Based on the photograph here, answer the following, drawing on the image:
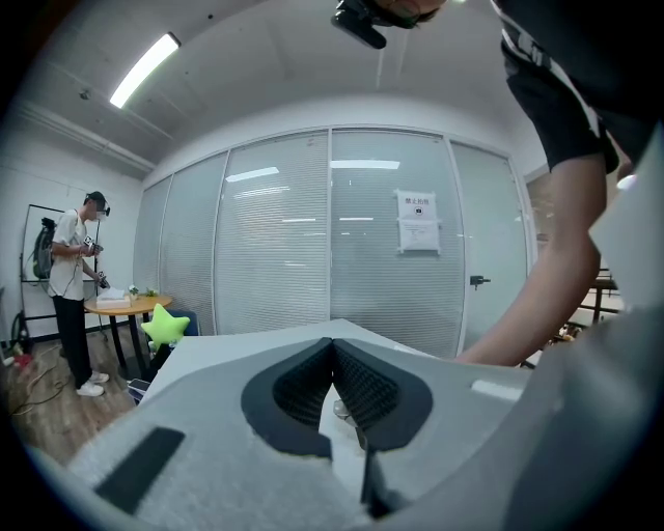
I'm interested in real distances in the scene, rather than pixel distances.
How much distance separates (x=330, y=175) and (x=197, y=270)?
154.7 cm

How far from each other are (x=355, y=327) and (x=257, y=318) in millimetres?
816

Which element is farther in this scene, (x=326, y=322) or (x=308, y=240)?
(x=308, y=240)

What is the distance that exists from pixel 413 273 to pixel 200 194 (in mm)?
2203

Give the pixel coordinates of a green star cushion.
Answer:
(167, 325)

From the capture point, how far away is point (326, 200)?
1.179m

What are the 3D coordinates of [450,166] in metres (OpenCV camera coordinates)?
(1.079, -0.866, 1.089)

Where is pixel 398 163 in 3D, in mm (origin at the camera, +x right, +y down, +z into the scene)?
(565, -831, 1137)

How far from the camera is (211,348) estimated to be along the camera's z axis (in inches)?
21.38

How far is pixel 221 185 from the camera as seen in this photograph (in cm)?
128.8

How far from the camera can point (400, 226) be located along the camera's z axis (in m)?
1.117

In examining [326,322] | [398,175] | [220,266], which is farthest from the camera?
[220,266]

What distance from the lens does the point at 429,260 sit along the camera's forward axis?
3.582ft

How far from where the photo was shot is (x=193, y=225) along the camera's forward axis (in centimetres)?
131.7

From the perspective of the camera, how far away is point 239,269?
1.234m

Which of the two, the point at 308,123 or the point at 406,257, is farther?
the point at 308,123

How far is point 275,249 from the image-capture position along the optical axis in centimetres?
120.5

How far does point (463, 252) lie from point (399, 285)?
62.5 centimetres
